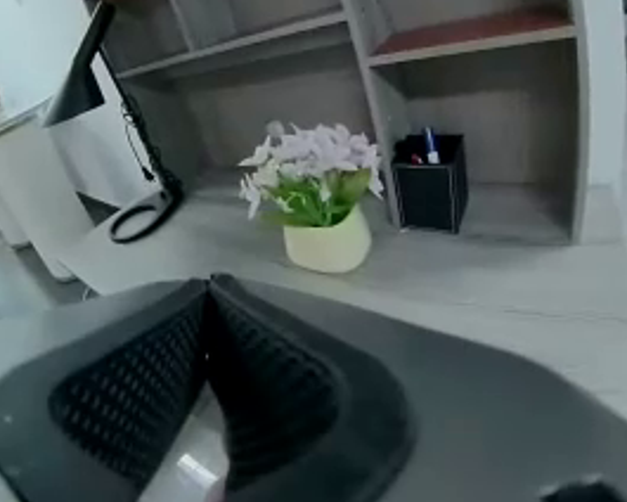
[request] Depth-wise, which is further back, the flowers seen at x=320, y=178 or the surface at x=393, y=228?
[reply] Seen from the camera, of the flowers seen at x=320, y=178 and the surface at x=393, y=228 the further one is the surface at x=393, y=228.
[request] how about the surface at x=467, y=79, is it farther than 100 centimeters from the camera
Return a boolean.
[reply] False
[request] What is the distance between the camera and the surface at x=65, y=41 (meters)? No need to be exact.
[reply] The surface at x=65, y=41 sits 0.97 meters from the camera.
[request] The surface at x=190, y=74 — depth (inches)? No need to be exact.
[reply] The camera is separated from the surface at x=190, y=74 by 30 inches.
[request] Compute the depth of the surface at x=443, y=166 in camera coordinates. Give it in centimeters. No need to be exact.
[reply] In this image, the depth of the surface at x=443, y=166 is roughly 48 centimeters.
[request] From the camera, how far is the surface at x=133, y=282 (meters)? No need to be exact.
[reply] The surface at x=133, y=282 sits 0.63 meters from the camera.
